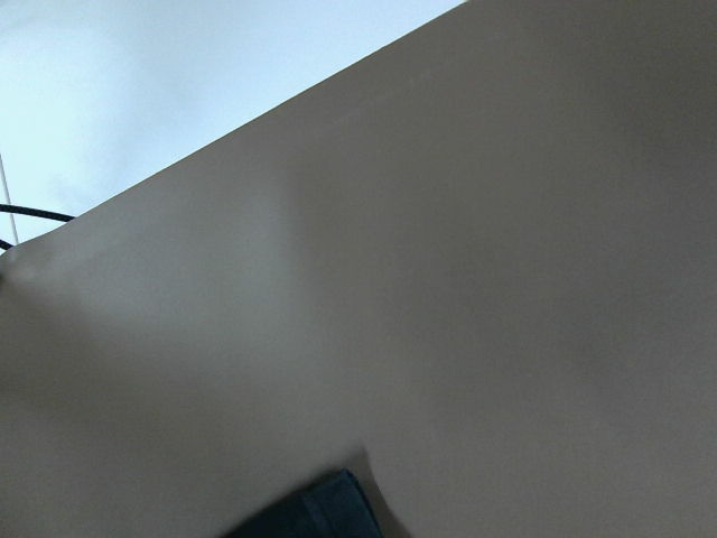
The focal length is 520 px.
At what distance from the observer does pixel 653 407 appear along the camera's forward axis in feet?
0.755

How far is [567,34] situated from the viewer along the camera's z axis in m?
0.303

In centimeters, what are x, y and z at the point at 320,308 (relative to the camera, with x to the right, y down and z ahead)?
(-2.1, 2.2, 27.9)

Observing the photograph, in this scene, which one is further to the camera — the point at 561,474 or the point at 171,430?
the point at 171,430

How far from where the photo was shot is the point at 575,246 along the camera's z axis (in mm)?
262

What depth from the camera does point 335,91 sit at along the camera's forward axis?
0.329 meters

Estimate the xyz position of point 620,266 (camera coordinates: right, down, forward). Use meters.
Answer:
(0.127, -0.001, 0.254)

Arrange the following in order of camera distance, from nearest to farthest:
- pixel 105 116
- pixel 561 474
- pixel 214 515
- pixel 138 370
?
1. pixel 561 474
2. pixel 214 515
3. pixel 138 370
4. pixel 105 116

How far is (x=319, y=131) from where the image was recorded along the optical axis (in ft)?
1.059

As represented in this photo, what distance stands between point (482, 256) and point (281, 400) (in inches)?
5.06

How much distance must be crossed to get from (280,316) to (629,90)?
227mm

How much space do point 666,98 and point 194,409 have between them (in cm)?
30.3

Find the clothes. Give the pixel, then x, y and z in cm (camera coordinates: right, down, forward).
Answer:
[305,519], at (-2.6, 12.1, 24.8)

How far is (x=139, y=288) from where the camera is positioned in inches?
12.32

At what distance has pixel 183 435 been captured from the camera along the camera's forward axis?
0.275 m

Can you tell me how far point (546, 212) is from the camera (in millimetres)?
272

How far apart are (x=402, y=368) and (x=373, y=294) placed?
0.139 feet

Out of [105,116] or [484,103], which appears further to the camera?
[105,116]
